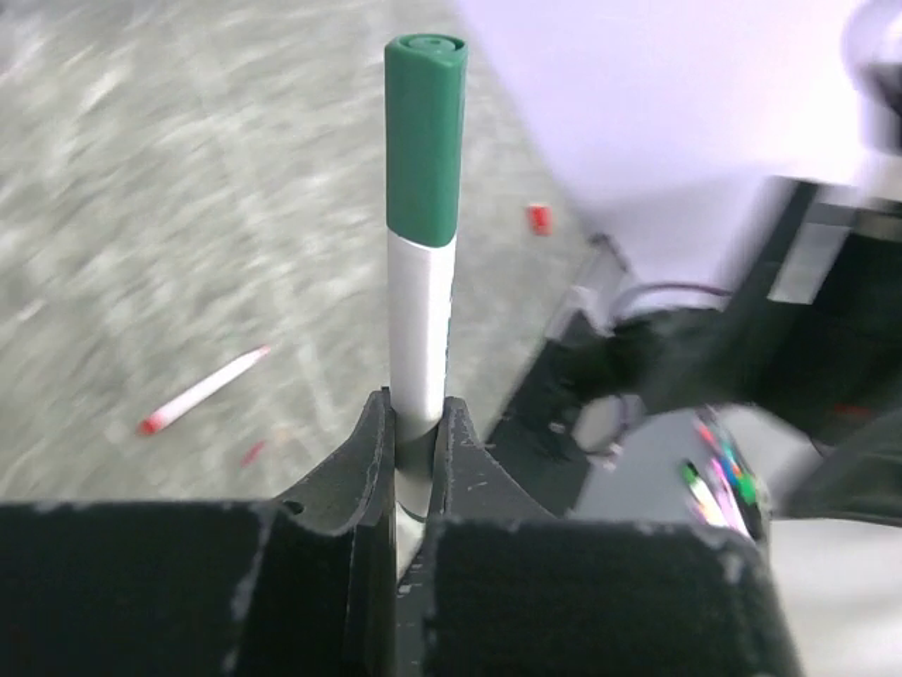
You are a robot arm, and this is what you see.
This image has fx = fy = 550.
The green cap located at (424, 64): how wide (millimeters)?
12 millimeters
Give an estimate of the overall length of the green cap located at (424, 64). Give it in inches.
1.3 inches
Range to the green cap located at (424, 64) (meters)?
0.079 meters
